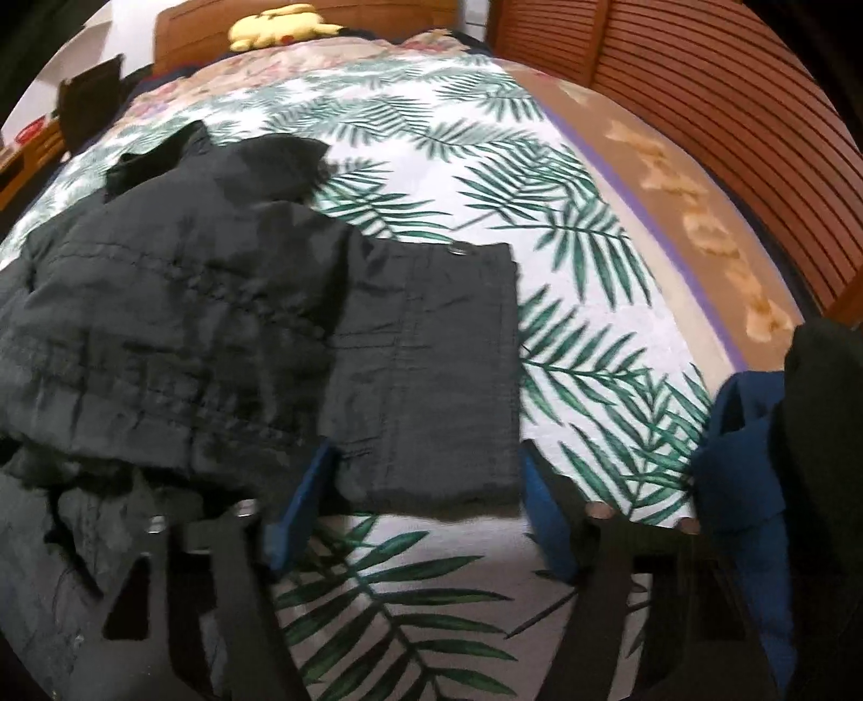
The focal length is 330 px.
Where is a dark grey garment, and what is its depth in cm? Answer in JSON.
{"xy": [420, 403], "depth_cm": 12.2}
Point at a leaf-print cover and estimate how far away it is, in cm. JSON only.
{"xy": [394, 607], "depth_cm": 8.6}
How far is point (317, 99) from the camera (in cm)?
32.5
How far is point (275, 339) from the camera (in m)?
0.117
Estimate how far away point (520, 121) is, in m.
0.233
